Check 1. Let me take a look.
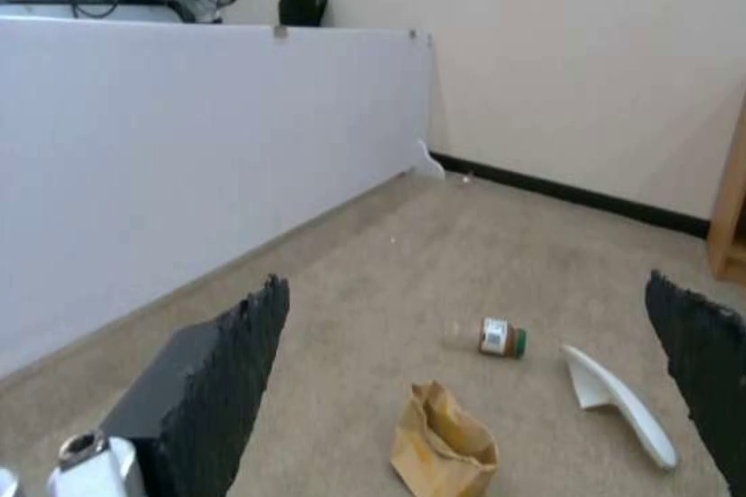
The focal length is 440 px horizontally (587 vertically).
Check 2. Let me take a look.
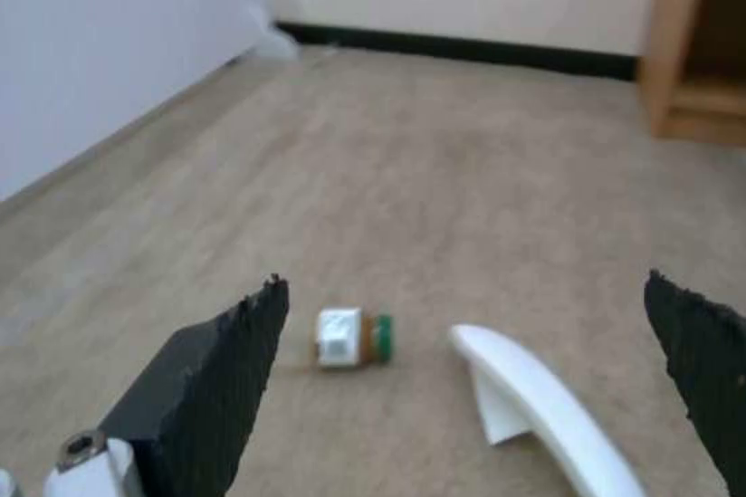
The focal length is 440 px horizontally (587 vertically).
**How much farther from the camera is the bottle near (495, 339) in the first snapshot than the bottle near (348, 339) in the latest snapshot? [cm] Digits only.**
37.3

